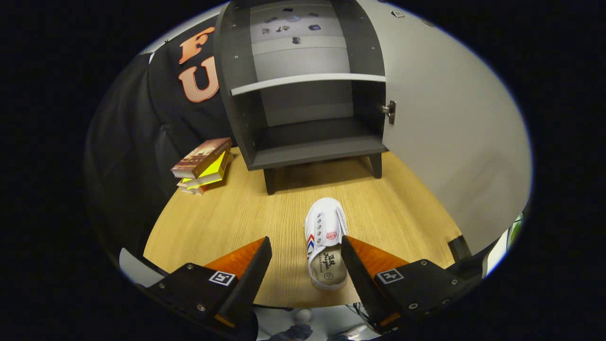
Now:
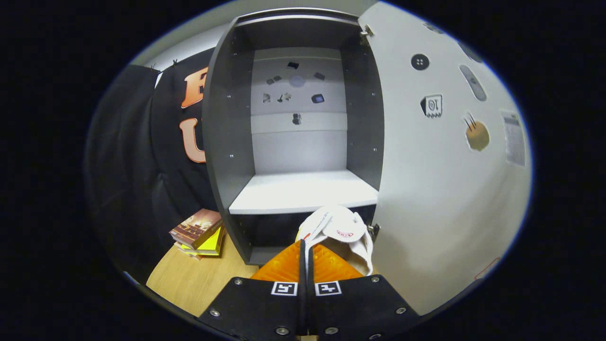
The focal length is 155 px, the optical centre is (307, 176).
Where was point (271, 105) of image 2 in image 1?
[270, 35]
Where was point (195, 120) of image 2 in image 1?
[194, 67]
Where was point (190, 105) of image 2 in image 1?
[187, 59]
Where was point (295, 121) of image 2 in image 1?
[295, 42]
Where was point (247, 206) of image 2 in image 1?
[252, 86]
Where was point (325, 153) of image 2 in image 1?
[327, 62]
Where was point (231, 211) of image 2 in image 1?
[233, 92]
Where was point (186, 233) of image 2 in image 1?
[188, 163]
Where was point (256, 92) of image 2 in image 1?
[255, 29]
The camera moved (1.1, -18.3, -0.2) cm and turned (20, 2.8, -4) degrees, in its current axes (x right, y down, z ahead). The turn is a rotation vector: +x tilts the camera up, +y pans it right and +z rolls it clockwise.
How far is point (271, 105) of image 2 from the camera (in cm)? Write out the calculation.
In image 1: (270, 35)
Lens distortion: too large to triangulate
Estimated depth: about 47.9 cm
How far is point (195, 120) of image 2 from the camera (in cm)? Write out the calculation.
In image 1: (194, 67)
Lens distortion: too large to triangulate
Estimated depth: about 62.0 cm
